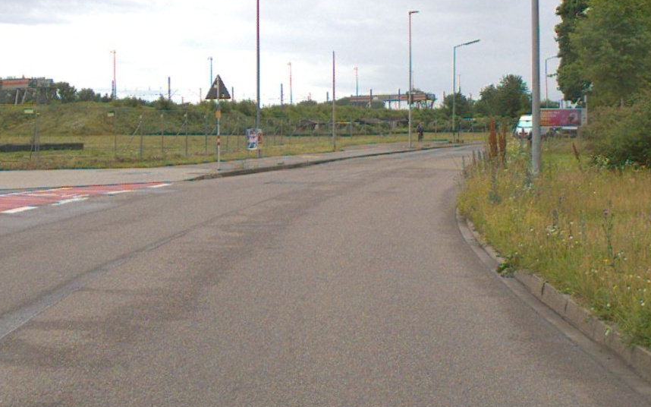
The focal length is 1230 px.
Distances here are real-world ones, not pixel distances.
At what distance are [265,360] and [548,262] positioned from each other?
428 centimetres

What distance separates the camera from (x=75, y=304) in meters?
9.76

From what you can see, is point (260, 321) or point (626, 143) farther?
point (626, 143)

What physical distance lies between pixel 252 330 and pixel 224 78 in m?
30.2

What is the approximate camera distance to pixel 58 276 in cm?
1177

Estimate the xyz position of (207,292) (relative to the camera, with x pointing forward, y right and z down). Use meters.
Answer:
(10.57, -1.02, 0.73)

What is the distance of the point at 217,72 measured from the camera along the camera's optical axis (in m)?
38.4

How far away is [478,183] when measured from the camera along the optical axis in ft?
65.8

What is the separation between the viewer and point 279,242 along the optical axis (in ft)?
49.2

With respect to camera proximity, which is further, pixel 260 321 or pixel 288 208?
pixel 288 208

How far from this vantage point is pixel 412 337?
8504 mm

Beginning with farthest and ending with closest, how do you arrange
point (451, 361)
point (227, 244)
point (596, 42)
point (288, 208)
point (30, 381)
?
point (596, 42)
point (288, 208)
point (227, 244)
point (451, 361)
point (30, 381)

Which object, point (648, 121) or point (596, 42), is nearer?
point (648, 121)

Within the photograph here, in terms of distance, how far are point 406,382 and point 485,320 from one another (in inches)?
96.2

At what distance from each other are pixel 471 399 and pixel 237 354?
178cm

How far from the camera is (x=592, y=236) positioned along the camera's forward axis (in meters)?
11.0

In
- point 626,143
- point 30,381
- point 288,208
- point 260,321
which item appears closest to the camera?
point 30,381

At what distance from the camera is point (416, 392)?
6.87 metres

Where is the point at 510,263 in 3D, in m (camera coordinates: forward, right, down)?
(13.00, 1.94, 0.59)

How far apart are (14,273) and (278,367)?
5.16 m

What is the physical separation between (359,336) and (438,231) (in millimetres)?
8146

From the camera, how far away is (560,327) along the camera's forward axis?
8981mm

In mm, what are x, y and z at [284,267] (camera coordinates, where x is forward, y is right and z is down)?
(12369, -418, 615)
